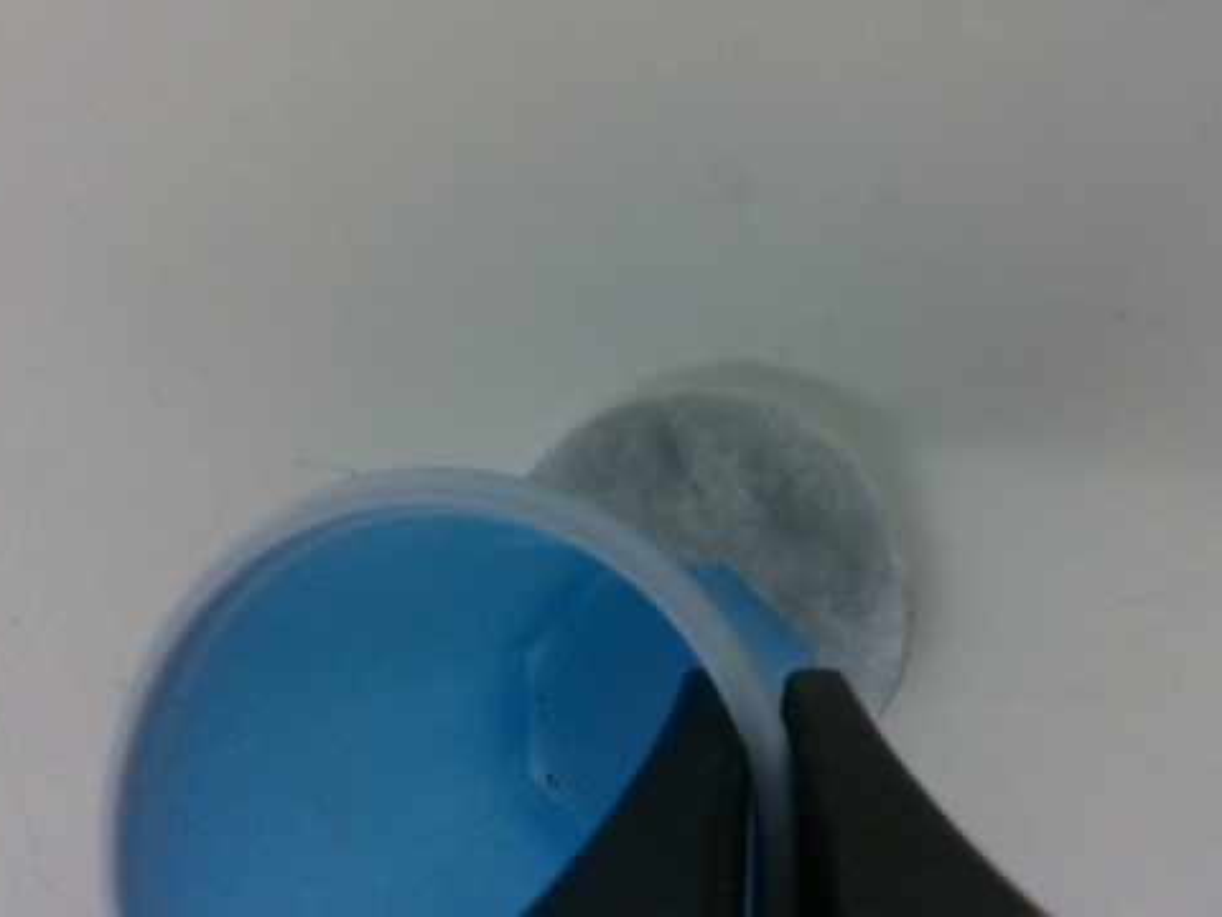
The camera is 24.0 cm above the table.
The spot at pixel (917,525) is 0.0 cm above the table.
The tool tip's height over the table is 12.1 cm.
